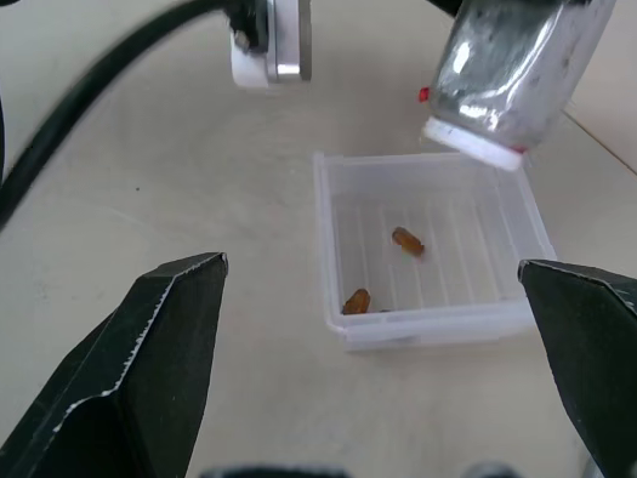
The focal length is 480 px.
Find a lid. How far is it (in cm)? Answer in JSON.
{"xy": [453, 135], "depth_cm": 17.8}
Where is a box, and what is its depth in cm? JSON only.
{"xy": [471, 212], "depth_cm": 28.3}
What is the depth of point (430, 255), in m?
0.267
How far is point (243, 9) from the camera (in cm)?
15.0
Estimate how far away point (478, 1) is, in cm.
16.6
